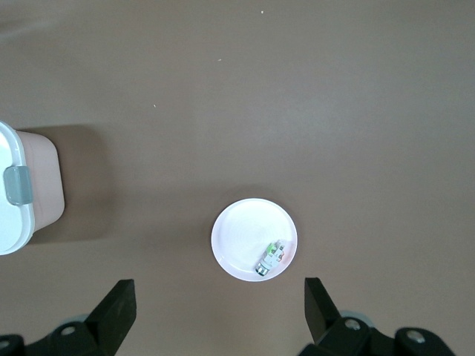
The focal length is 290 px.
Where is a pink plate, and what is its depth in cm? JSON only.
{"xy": [237, 237], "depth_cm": 62.9}
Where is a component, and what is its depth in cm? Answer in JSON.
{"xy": [272, 257], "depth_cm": 60.6}
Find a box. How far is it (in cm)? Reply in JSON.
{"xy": [19, 215], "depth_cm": 47.9}
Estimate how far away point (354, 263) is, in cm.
63.2
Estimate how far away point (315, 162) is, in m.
0.610
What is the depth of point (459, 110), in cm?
58.8
